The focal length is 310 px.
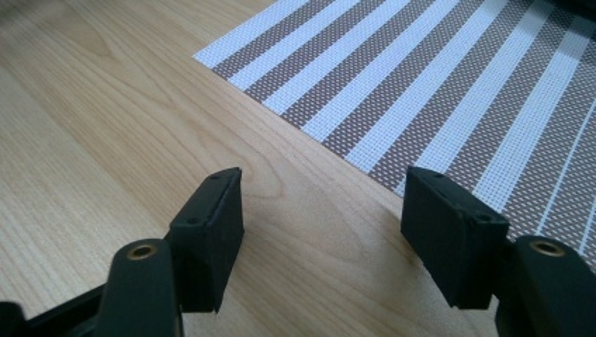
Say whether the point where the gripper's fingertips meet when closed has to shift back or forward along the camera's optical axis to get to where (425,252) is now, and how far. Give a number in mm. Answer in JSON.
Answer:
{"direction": "back", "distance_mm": 33}

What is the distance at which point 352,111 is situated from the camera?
0.134 metres

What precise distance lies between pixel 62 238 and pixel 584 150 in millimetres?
201

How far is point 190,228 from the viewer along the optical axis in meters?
0.062

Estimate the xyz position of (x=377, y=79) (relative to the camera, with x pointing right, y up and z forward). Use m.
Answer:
(0.038, 0.042, 0.144)

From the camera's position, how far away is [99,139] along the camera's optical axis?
126 mm

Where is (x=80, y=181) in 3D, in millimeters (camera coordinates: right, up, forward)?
(-83, -5, 116)

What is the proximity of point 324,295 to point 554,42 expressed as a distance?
17.5cm

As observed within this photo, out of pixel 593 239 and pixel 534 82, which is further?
pixel 534 82

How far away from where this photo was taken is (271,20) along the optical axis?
6.61 inches

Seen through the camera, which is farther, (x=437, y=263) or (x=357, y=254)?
(x=357, y=254)

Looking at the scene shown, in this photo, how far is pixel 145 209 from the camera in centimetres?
11.0

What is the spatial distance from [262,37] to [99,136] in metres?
0.092

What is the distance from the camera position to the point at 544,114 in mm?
133

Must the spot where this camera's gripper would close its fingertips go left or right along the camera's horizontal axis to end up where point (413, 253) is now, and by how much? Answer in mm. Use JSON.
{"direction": "right", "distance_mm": 30}

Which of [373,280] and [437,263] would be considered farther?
[373,280]

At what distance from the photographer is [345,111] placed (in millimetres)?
134

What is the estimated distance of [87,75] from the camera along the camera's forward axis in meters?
0.146

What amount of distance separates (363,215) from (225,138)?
0.063m

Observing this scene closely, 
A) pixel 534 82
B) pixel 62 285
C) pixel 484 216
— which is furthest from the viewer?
pixel 534 82

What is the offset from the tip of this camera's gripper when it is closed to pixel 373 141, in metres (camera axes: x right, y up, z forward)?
(0.022, 0.018, 0.014)

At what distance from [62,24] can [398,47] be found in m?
0.182

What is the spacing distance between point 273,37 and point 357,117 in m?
0.067

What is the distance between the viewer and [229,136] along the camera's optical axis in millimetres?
127

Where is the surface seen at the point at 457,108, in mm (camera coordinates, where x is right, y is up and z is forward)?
(71, 26, 135)

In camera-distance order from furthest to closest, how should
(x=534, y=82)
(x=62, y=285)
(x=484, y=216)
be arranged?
(x=534, y=82), (x=62, y=285), (x=484, y=216)

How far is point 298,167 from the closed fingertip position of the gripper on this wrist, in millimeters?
13
